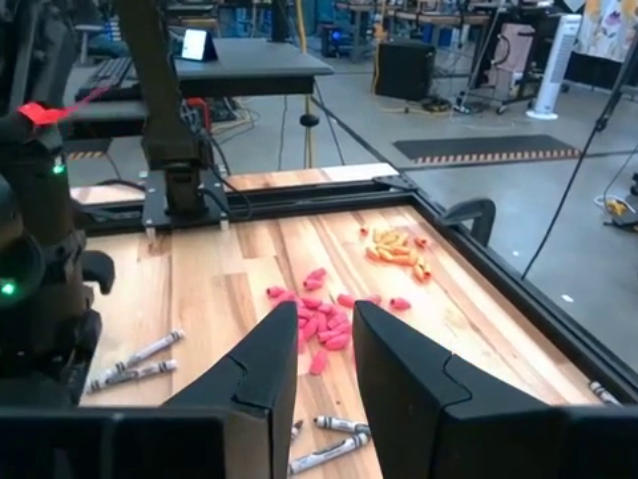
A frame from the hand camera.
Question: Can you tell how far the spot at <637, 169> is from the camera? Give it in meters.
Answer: 3.21 m.

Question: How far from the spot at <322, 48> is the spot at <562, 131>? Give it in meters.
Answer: 3.22 m.

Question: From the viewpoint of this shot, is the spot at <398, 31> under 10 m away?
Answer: Yes.

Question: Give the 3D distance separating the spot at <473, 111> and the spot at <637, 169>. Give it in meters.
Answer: 1.58 m.

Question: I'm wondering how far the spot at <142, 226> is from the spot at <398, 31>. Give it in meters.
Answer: 5.17 m.

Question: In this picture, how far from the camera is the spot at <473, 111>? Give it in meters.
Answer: 4.37 m.

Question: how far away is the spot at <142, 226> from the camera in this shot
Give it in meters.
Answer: 0.61 m.

